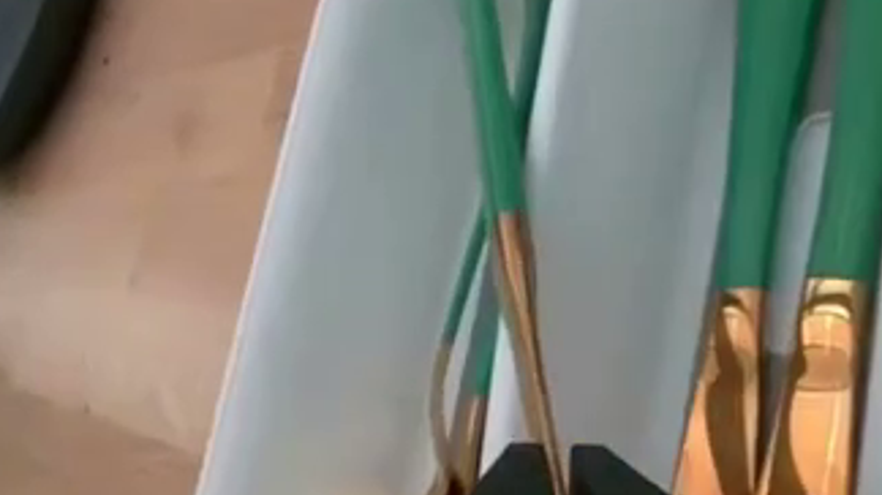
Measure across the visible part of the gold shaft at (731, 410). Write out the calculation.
Real size ~ 1.1 cm
Edge pixels: (692, 403), (762, 417)
Size in the image = sqrt((762 - 692)**2 + (417 - 403)**2) = 71 px
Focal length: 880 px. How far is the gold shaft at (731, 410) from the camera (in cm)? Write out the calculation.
Distance = focal length * real size / size in the image = 880 * 1.1 / 71 = 13.6 cm
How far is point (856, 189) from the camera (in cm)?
13.7
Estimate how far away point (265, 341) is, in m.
0.17
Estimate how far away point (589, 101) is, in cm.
14.5
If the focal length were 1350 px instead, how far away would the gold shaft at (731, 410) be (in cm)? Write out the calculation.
Distance = focal length * real size / size in the image = 1350 * 1.1 / 71 = 20.9 cm
